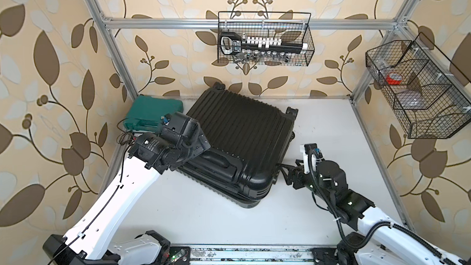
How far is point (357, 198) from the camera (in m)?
0.608
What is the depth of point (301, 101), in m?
1.222
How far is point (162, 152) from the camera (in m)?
0.461
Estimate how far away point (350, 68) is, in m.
1.122
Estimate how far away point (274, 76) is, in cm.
118.5
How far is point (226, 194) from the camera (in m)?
0.806
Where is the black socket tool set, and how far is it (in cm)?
(242, 49), 88.6 cm
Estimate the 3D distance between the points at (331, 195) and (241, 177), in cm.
26.4
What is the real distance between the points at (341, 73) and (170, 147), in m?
1.004
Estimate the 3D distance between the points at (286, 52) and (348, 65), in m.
0.429
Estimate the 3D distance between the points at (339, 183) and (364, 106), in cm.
80.6
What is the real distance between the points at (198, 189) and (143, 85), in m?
0.662
